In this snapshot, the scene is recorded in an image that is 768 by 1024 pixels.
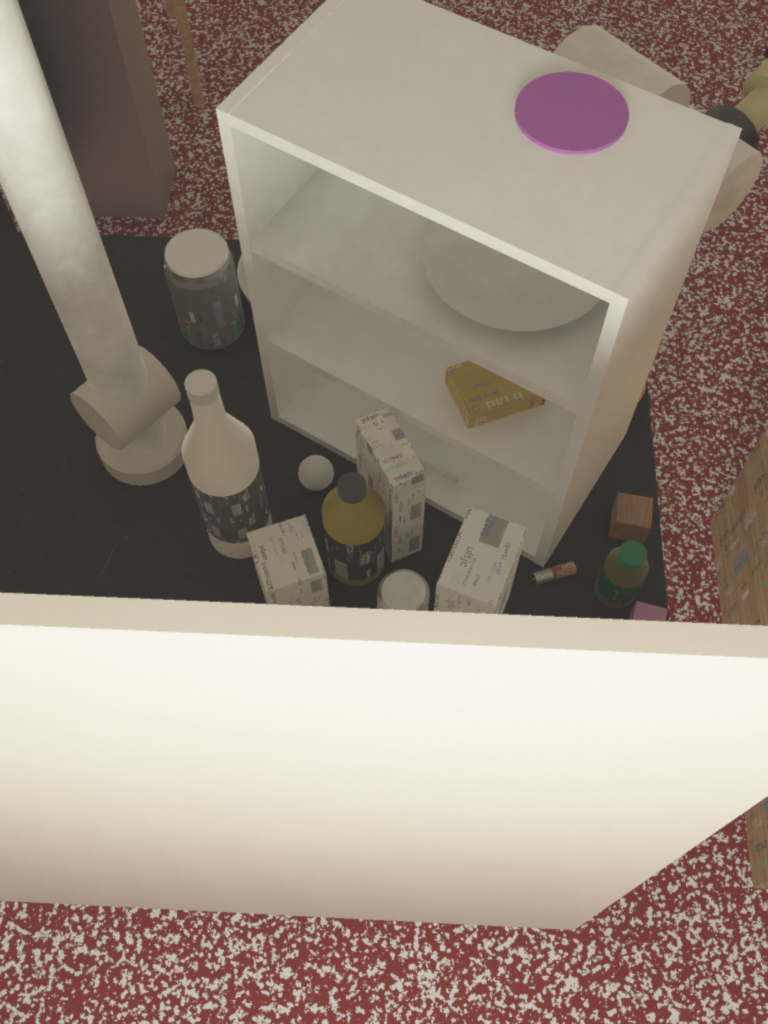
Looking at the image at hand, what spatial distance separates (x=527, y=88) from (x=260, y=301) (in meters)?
0.358

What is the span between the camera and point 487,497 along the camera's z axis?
122.5 centimetres

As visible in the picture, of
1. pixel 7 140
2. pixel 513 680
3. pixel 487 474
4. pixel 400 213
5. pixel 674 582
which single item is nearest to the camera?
pixel 513 680

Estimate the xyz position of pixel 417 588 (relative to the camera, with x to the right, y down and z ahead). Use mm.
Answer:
(34, 78, 1037)

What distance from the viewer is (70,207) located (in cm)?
88.8

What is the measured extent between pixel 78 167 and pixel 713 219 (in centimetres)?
165.4

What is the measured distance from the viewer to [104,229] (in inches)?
98.68

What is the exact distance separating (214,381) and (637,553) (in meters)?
0.482

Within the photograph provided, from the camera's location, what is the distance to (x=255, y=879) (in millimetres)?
1415

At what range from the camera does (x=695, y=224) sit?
89.8 centimetres

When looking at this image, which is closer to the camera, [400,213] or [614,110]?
[614,110]

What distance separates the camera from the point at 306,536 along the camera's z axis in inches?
42.83

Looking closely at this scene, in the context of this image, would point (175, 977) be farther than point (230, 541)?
Yes

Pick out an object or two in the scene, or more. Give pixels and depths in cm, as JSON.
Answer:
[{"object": "bottle", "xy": [223, 469], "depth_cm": 103.2}, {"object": "jar", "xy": [204, 288], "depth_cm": 123.5}]

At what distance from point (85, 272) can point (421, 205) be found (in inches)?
13.19

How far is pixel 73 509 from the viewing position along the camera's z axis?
4.047 ft

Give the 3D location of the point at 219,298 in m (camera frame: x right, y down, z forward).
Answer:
(-0.203, -0.263, 1.260)

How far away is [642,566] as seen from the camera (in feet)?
3.625
